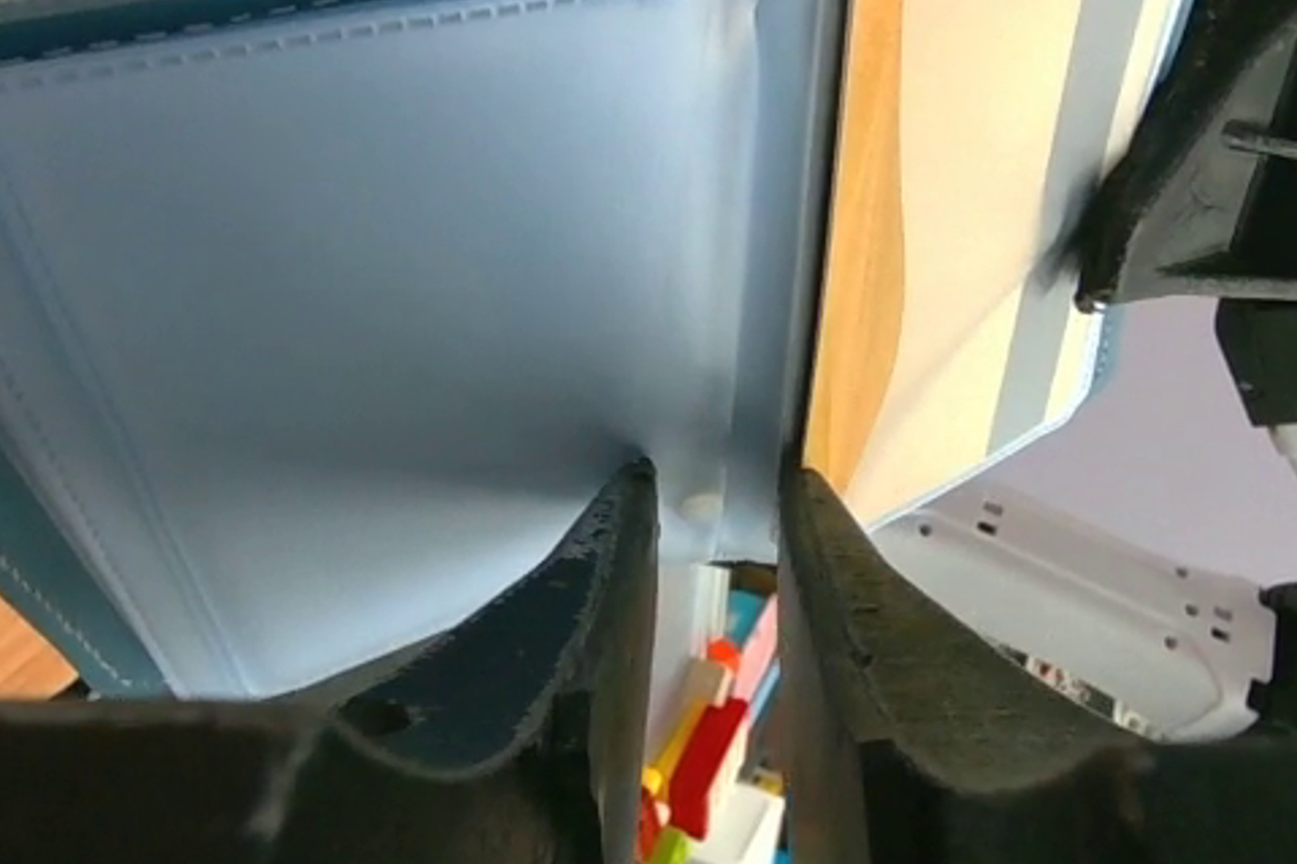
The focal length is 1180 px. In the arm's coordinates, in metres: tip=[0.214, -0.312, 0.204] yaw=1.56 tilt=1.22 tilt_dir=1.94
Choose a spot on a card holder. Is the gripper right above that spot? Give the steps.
Card holder: at (358, 264)
Spot straight below the gripper: (692, 475)
Error right in the image ~ -0.032 m
Error up in the image ~ 0.042 m
Image right, in the arm's axes = (cos(yaw), sin(yaw)) = (cos(1.56), sin(1.56)) = (0.011, 1.000)
Image up, in the arm's axes = (-sin(yaw), cos(yaw)) = (-1.000, 0.011)
Move = error right * image right + error up * image up = -0.032 * (0.011, 1.000) + 0.042 * (-1.000, 0.011) = (-0.042, -0.032) m
New position = tip + move = (0.214, -0.312) + (-0.042, -0.032) = (0.172, -0.344) m
Distance to move = sqrt((-0.042)**2 + (-0.032)**2) = 0.053 m
Lined up (within 0.02 m)? 0.053 >= 0.02, so no
